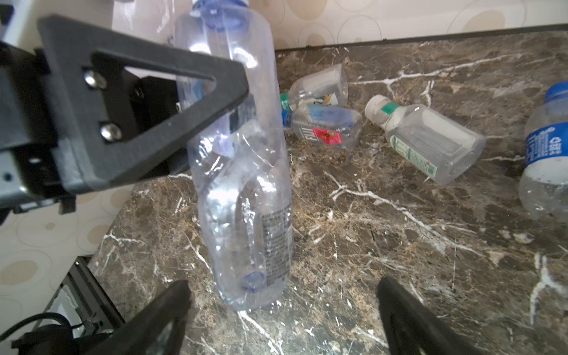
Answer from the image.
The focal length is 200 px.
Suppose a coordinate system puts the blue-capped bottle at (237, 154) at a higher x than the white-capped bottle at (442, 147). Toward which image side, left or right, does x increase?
Left
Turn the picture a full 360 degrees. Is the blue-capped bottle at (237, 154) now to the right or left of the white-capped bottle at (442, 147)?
Left
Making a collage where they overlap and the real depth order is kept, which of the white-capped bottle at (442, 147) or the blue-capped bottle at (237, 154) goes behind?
The white-capped bottle
